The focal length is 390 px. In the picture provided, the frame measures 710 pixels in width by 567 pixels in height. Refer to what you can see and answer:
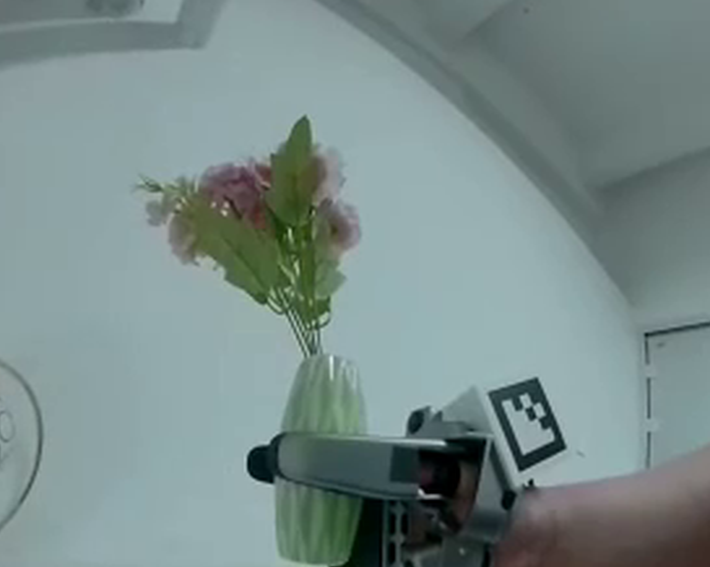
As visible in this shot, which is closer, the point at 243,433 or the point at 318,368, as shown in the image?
the point at 318,368

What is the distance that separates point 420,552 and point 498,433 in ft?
0.307

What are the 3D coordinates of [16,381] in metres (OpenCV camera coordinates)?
(-0.474, 0.108, 0.428)

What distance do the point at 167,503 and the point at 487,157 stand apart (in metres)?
1.528

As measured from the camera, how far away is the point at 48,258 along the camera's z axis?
0.562 metres

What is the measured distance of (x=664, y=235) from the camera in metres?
2.369

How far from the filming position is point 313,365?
23.3 centimetres

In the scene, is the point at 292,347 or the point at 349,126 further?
the point at 349,126

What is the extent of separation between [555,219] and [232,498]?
5.712 feet

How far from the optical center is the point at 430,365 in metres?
0.994

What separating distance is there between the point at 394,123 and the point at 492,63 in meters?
1.370

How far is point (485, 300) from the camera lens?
1.221 metres

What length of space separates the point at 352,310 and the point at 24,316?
0.648 metres

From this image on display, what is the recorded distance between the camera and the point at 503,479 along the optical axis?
0.653 ft

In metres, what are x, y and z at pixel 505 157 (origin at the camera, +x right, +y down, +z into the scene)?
(0.609, -0.531, 1.614)

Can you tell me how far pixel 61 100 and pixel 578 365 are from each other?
1.861 meters

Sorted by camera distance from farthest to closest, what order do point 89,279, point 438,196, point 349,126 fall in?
point 438,196 → point 349,126 → point 89,279

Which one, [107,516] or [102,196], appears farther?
[102,196]

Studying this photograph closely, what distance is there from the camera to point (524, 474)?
203 millimetres

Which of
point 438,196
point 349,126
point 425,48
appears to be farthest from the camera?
point 425,48

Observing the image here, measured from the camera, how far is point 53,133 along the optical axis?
636 millimetres

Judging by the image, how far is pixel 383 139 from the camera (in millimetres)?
1165

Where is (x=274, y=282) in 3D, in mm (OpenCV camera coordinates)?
(-54, -2, 265)
